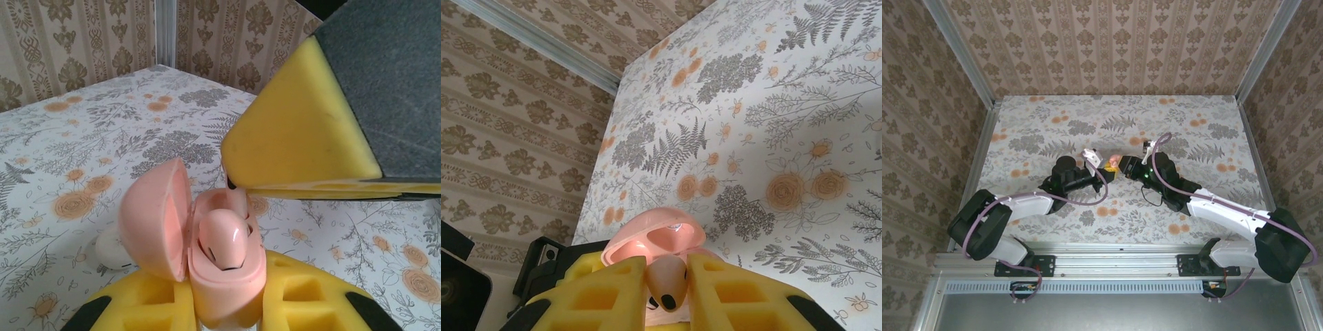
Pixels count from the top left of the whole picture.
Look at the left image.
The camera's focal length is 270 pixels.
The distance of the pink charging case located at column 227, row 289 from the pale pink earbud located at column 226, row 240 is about 0.011 meters.
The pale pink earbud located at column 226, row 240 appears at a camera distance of 0.065 meters.
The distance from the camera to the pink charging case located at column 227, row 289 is 0.062 meters.
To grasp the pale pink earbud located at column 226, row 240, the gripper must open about 0.013 meters.
